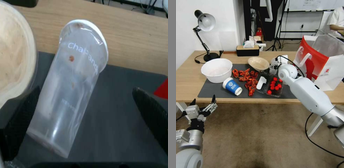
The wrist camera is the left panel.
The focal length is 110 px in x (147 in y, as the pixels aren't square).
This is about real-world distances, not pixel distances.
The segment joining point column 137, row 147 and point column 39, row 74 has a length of 198 mm.
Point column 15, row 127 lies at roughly 76 mm from the camera.
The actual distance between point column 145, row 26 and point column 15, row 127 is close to 436 mm.
